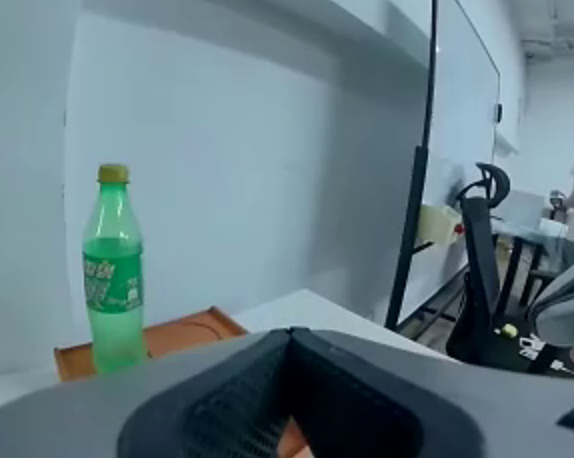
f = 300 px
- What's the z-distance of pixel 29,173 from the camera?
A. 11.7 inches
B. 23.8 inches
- A.
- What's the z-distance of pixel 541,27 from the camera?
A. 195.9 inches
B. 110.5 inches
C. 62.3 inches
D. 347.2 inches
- B.
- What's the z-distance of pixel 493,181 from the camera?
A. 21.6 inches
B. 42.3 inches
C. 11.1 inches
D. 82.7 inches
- B.
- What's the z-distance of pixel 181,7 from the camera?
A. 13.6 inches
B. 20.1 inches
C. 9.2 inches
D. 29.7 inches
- B.
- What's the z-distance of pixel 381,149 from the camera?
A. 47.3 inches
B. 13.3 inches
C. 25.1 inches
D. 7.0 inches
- A.
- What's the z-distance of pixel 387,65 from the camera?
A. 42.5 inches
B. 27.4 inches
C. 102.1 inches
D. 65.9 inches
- A.
